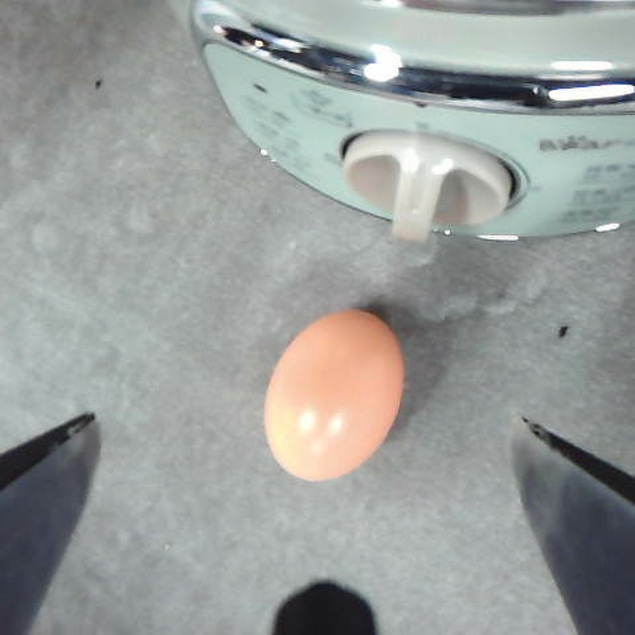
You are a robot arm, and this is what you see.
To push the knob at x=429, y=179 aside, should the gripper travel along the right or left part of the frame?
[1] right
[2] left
1
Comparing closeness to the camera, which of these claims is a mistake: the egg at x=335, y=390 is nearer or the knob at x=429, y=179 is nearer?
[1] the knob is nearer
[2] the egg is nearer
2
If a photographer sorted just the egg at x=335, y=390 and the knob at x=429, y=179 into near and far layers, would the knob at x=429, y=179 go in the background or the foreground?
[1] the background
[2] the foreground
2
